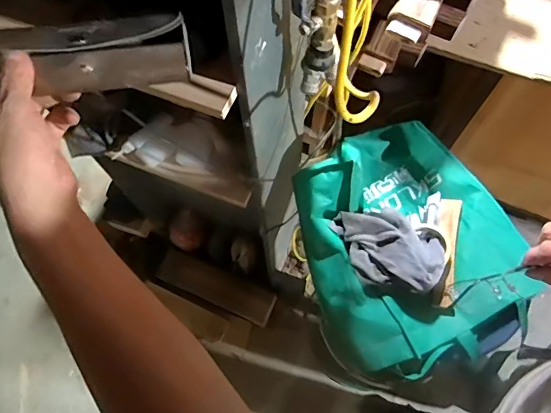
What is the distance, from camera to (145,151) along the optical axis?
2.296ft

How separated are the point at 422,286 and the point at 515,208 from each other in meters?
1.02

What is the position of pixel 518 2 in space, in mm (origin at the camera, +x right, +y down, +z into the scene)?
(507, -426, 914)

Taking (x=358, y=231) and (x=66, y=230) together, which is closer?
(x=66, y=230)

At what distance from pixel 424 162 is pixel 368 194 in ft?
0.37

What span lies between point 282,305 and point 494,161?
2.675 feet

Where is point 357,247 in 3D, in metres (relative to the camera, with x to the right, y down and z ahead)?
(0.135, 0.067, 0.719)

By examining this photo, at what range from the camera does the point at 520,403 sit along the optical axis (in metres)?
0.57

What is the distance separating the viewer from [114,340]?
30.0cm

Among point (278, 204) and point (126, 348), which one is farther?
point (278, 204)

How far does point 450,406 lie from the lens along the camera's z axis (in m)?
1.42

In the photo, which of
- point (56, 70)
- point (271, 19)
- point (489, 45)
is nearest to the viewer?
point (56, 70)

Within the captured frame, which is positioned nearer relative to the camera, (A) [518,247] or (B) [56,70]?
(B) [56,70]

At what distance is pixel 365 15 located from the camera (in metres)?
0.66

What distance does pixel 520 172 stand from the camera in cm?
135.8

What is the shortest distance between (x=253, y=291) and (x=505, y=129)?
0.90m

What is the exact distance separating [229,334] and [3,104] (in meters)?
1.22

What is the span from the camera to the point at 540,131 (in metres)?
1.20

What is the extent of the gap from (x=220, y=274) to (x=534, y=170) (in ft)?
3.35

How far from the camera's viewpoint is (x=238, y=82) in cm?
44.9

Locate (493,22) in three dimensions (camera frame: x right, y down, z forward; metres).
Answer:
(0.446, -0.376, 0.895)

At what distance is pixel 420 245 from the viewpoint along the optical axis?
2.331ft

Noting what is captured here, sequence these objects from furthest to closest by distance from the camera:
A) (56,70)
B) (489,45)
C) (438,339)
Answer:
(489,45) → (438,339) → (56,70)
